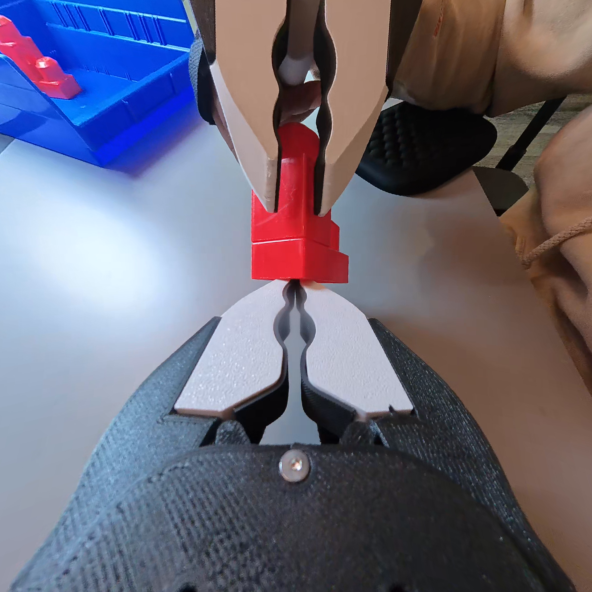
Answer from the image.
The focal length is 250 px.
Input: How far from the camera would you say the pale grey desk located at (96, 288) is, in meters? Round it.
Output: 0.21 m.
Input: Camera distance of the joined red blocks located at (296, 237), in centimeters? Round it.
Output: 11 cm.
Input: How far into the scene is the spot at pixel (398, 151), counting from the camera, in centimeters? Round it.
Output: 27 cm.
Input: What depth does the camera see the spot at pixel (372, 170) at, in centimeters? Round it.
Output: 26 cm.
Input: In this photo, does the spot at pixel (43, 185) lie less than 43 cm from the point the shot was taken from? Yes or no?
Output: Yes.
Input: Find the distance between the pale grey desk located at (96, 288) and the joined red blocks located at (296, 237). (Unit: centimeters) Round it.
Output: 20 cm.
